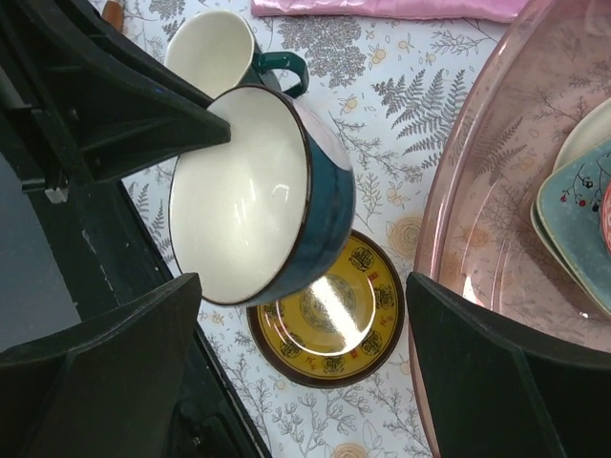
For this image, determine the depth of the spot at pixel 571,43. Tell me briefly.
From the viewpoint of this photo, the spot at pixel 571,43 is 343 mm away.
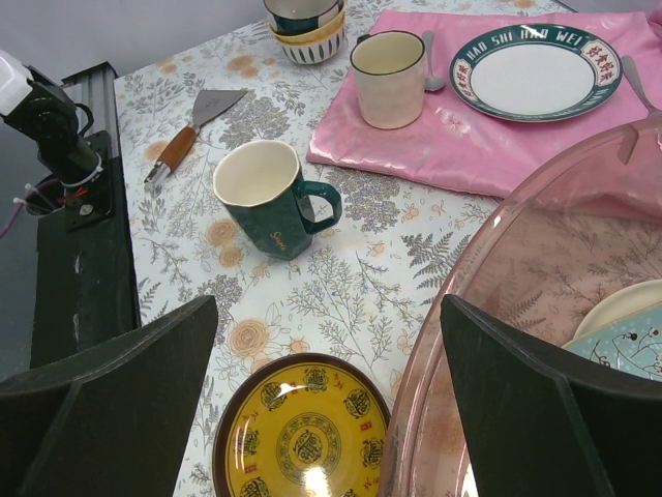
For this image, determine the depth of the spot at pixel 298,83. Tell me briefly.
From the viewpoint of this photo, the spot at pixel 298,83 is 627 mm away.
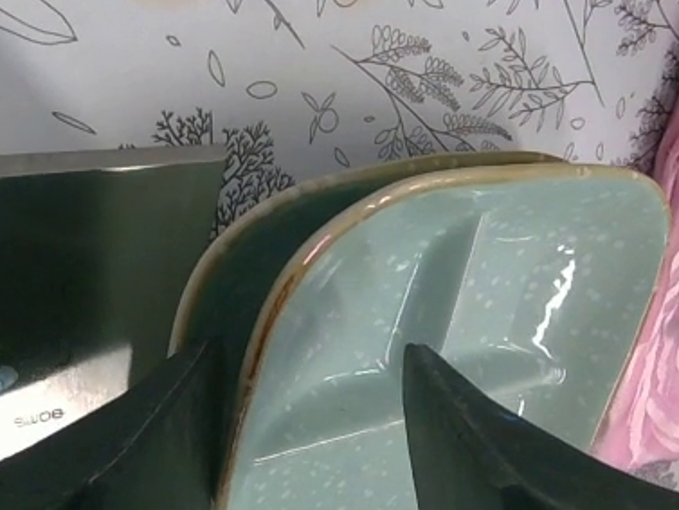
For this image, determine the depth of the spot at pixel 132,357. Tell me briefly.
From the viewpoint of this photo, the spot at pixel 132,357 is 161 mm away.
